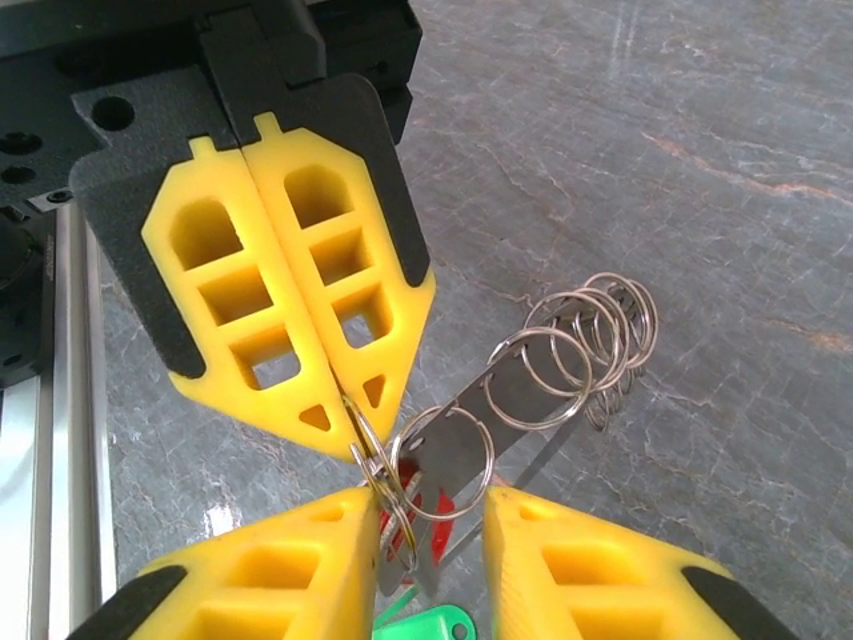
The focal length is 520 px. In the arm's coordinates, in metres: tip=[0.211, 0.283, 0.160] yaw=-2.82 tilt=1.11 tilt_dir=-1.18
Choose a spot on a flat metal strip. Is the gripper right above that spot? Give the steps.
Flat metal strip: pixel (471, 430)
Where the gripper would land: (481, 620)
Offset right in the image ~ 0.006 m
Offset up in the image ~ 0.025 m
Image right, in the arm's axes = (cos(yaw), sin(yaw)) = (cos(-2.82), sin(-2.82)) = (-0.949, -0.316)
Image up, in the arm's axes = (-sin(yaw), cos(yaw)) = (0.316, -0.949)
Move = offset right * image right + offset up * image up = 0.006 * (-0.949, -0.316) + 0.025 * (0.316, -0.949) = (0.002, -0.026) m
New position = tip + move = (0.211, 0.283) + (0.002, -0.026) = (0.213, 0.257) m
Distance to move = sqrt(0.002**2 + (-0.026)**2) = 0.026 m
Lined up (within 0.02 m)? 0.026 >= 0.02, so no
